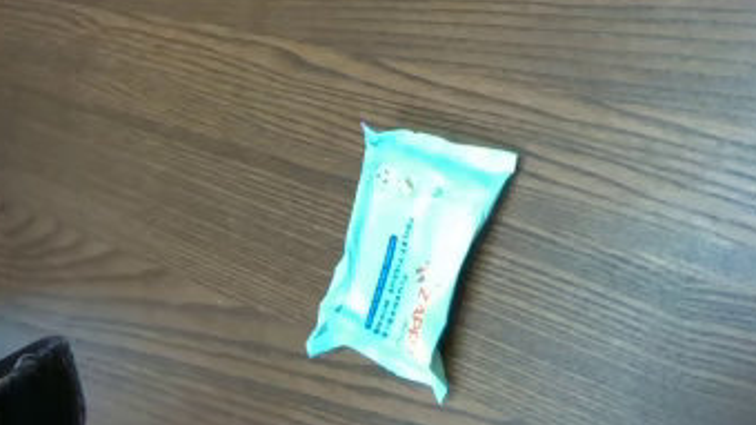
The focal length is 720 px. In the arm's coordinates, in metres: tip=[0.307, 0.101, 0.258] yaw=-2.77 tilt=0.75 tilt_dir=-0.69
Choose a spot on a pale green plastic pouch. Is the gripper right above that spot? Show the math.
Pale green plastic pouch: pixel (434, 181)
Spot straight below the gripper: (668, 301)
Error right in the image: about -0.108 m
Error up in the image: about 0.058 m
Image right, in the arm's axes = (cos(yaw), sin(yaw)) = (cos(-2.77), sin(-2.77)) = (-0.932, -0.363)
Image up, in the arm's axes = (-sin(yaw), cos(yaw)) = (0.363, -0.932)
Move = error right * image right + error up * image up = -0.108 * (-0.932, -0.363) + 0.058 * (0.363, -0.932) = (0.122, -0.015) m
New position = tip + move = (0.307, 0.101) + (0.122, -0.015) = (0.429, 0.086) m
Distance to move = sqrt(0.122^2 + (-0.015)^2) = 0.123 m
Lined up (within 0.02 m)? 0.123 >= 0.02, so no
